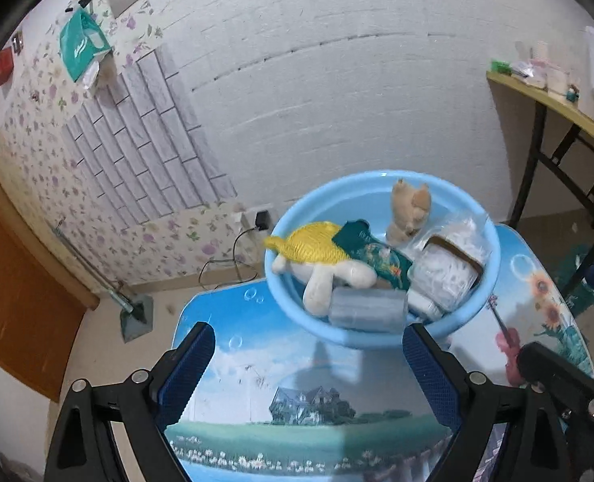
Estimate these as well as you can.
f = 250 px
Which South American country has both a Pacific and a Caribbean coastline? Colombia has coastlines on both the Pacific Ocean and the Caribbean Sea.
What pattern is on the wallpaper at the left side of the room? Small flowers
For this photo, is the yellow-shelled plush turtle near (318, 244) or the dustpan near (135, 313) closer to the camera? the yellow-shelled plush turtle
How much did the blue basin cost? The photo doesn't show what the basin cost, so I can't tell.
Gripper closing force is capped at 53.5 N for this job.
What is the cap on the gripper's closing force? 53.5 N
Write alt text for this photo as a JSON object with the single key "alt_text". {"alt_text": "A blue basin holding soft toys and packaged items sits on a table printed with a landscape scene, with black gripper jaws in the foreground."}
